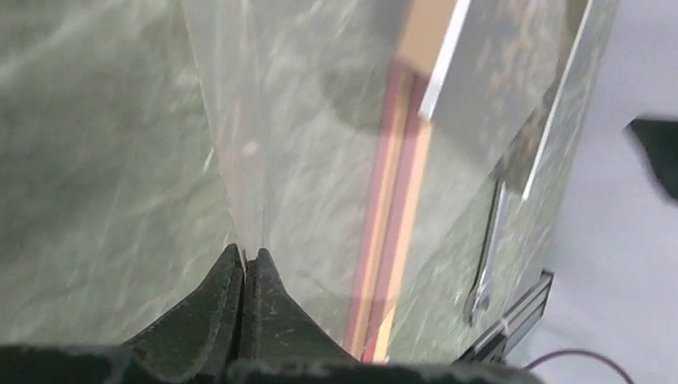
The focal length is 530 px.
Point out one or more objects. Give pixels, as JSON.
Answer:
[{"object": "thin clear sheet", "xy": [225, 80]}]

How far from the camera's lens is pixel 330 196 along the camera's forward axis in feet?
0.901

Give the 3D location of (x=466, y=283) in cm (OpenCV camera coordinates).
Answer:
(11.3, 8.3, 50.0)

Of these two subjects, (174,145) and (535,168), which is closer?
(174,145)

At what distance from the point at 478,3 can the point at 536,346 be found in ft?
2.163

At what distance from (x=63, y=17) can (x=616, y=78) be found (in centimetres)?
70.3

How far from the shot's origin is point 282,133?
22.8cm

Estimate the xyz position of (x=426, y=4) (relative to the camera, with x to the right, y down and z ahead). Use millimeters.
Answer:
(44, -96, 280)

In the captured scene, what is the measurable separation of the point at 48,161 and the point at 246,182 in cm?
8.6

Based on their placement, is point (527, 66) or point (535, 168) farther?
point (535, 168)

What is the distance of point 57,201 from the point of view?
151 millimetres

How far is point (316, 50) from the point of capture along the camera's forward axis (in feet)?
0.758

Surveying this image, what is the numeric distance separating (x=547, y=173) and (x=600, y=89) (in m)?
0.172

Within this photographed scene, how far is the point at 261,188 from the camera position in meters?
0.227

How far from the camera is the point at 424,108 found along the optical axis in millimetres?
293

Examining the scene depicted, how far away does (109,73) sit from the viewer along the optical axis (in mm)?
154

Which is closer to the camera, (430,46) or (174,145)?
(174,145)

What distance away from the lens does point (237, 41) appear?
19.5 centimetres
